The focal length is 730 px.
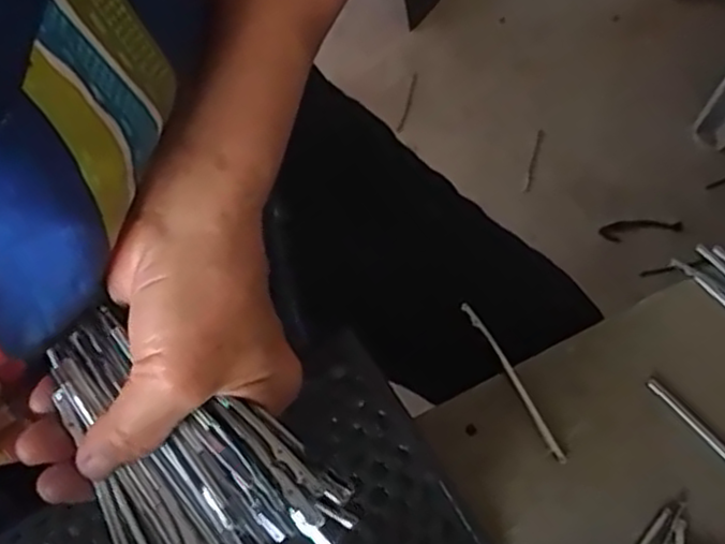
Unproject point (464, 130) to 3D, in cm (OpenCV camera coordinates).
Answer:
(15.3, -21.2, 108.8)

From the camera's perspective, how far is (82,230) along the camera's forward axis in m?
0.228

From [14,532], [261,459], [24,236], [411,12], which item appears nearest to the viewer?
[24,236]

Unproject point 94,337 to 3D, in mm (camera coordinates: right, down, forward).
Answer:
(-104, 25, 286)

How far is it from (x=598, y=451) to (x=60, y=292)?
301 millimetres

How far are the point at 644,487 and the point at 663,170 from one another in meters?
0.787

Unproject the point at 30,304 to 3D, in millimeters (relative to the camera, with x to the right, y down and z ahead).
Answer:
(-118, 11, 261)

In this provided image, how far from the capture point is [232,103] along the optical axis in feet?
0.880

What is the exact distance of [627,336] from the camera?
17.14 inches

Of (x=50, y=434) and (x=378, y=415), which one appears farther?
(x=378, y=415)

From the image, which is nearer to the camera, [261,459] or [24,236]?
[24,236]

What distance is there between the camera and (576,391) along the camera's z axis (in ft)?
1.399

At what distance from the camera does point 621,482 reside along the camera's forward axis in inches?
16.18

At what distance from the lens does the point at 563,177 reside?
3.502ft

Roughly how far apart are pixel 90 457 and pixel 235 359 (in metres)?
0.064

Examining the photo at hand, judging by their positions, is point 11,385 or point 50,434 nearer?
point 50,434

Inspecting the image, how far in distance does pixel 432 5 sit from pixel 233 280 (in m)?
1.010

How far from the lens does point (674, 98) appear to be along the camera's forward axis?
1.182 meters

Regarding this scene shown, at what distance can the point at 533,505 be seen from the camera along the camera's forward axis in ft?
1.332

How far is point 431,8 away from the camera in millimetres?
1162

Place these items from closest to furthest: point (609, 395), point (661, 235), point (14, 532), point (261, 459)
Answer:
point (261, 459), point (14, 532), point (609, 395), point (661, 235)

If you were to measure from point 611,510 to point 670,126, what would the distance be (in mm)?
894
